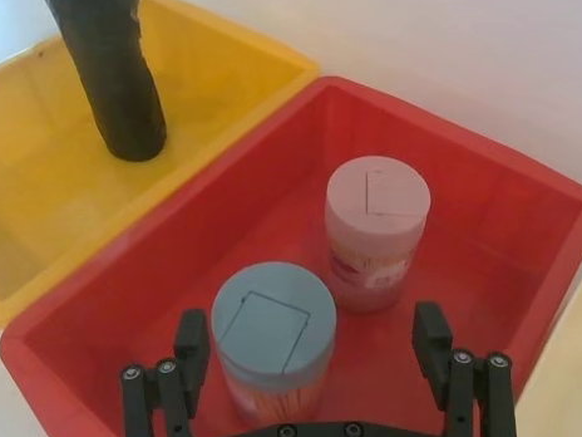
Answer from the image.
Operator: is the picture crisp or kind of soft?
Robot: it's a bit soft and hazy, without much fine detail.
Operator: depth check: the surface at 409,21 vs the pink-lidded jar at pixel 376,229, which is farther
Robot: the surface at 409,21
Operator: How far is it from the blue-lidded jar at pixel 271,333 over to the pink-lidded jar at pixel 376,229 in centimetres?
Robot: 7.0 cm
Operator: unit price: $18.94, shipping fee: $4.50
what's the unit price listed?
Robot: the unit price is $18.94.
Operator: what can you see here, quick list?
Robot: red bin, yellow bin, two lidded containers, a black cylindrical object, black gripper fingers
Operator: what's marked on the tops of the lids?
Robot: each lid has thin dark lines forming part of a square.
